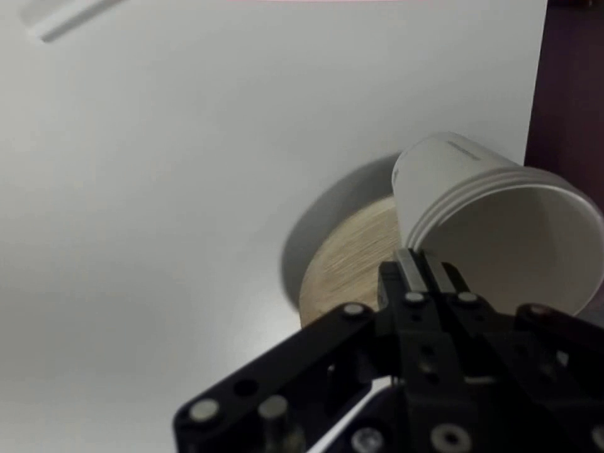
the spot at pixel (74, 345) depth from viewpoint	0.414 m
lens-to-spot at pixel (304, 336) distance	0.108 m
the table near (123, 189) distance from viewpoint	0.358 m
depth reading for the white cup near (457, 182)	0.168 m
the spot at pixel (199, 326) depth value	0.452 m
